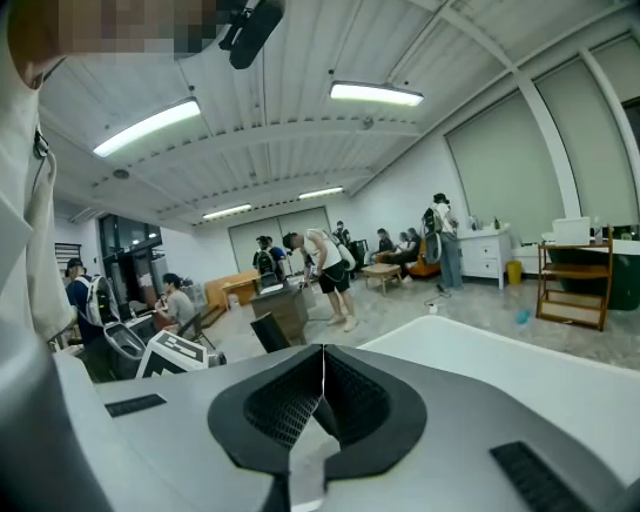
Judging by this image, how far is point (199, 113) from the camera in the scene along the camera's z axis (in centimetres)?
114.2

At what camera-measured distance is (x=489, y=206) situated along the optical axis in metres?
2.03

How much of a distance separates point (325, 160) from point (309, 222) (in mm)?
1989

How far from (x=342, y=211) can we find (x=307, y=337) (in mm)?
3761

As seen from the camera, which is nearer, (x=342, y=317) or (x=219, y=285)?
(x=342, y=317)

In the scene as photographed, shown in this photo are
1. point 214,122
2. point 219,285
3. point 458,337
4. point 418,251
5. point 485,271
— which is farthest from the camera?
point 219,285

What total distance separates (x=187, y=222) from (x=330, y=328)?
4.85 meters

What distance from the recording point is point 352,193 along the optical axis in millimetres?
5178

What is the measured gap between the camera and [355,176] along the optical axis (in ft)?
13.28

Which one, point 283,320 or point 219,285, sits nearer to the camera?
point 283,320

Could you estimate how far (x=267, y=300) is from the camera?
189.8 cm

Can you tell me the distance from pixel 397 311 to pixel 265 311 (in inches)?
65.17

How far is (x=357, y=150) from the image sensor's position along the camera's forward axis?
3.22 m

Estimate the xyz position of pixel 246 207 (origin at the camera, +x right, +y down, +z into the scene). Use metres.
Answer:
(-1.770, -1.160, 4.016)

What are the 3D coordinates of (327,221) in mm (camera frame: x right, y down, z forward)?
(199, -1003, 5070)

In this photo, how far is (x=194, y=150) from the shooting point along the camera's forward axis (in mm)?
1772

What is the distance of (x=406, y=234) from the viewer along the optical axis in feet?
12.28

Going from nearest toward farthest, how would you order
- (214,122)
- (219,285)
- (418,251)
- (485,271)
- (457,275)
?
(214,122) < (485,271) < (457,275) < (418,251) < (219,285)

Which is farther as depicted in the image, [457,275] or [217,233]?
[217,233]

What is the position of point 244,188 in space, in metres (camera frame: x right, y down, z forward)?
(-1.651, -1.473, 3.614)

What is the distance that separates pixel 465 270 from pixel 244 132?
11.803 ft

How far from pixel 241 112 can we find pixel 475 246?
11.108ft

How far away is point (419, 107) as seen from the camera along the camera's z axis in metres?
2.01
